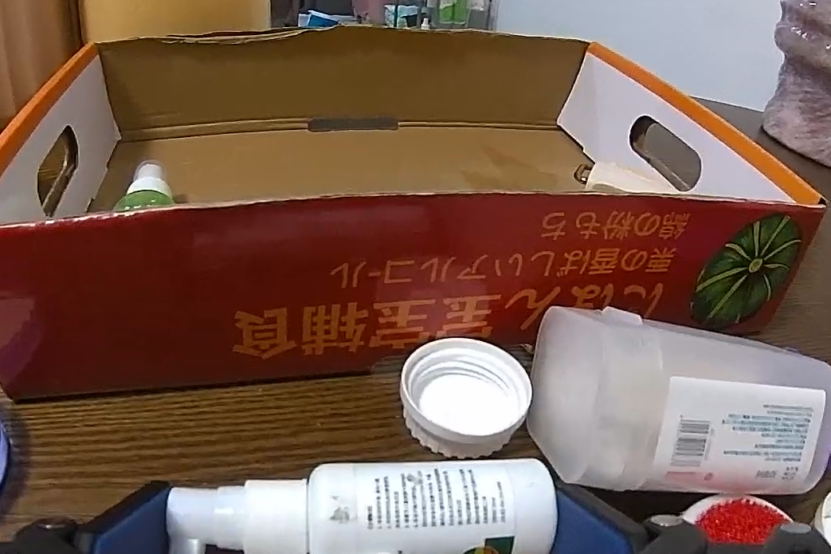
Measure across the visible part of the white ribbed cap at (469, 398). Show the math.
True size ≈ 4.1 cm
Endpoints: (400, 398), (531, 398)
Size in pixels = 531 - 400 = 131 px
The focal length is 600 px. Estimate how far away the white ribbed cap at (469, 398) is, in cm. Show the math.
Depth = focal length × true size / size in pixels = 600 × 4.1 / 131 = 18.8 cm
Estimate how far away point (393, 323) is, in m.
0.188
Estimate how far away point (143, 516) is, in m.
0.120
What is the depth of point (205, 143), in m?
0.342
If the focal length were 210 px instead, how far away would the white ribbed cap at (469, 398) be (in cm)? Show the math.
Depth = focal length × true size / size in pixels = 210 × 4.1 / 131 = 6.6 cm
